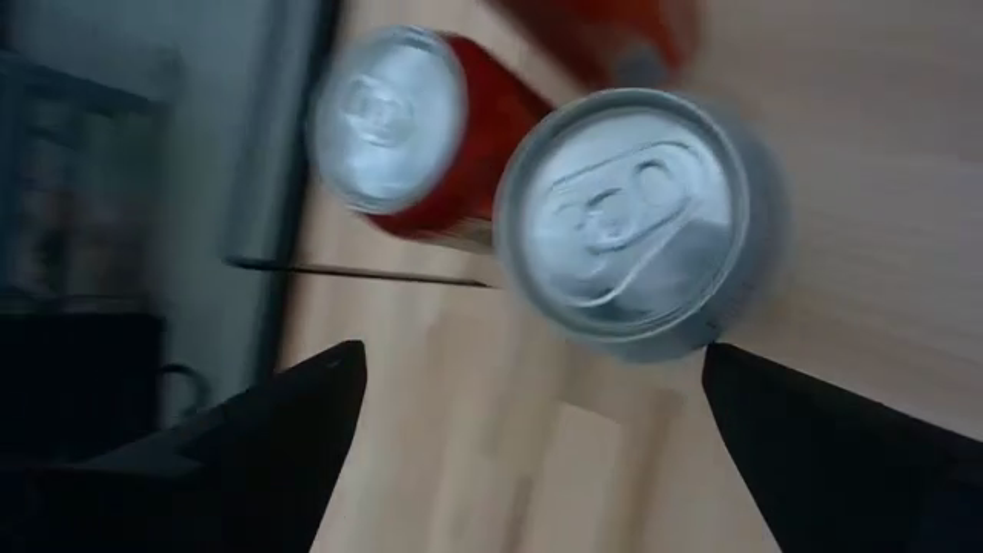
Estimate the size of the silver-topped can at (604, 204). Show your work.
True size ≈ 5.5 cm
Edges: (512, 158), (762, 283)
Size in pixels = sqrt((762 - 512)^2 + (283 - 158)^2) = 280 px
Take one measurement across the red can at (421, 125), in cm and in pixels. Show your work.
True size ≈ 5.2 cm
Edges: (379, 227), (459, 37)
Size in pixels = sqrt((459 - 379)^2 + (227 - 37)^2) = 206 px
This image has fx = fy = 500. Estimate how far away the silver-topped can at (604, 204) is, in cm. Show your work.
Depth = focal length * true size / size in pixels = 500 * 5.5 / 280 = 9.8 cm
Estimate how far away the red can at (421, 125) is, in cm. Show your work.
Depth = focal length * true size / size in pixels = 500 * 5.2 / 206 = 12.6 cm
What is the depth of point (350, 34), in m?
0.383
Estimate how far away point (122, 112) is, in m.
2.360
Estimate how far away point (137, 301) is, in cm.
226.8
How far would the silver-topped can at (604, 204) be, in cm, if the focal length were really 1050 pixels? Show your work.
Depth = focal length * true size / size in pixels = 1050 * 5.5 / 280 = 20.6 cm
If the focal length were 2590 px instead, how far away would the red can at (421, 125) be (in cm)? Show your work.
Depth = focal length * true size / size in pixels = 2590 * 5.2 / 206 = 65.4 cm
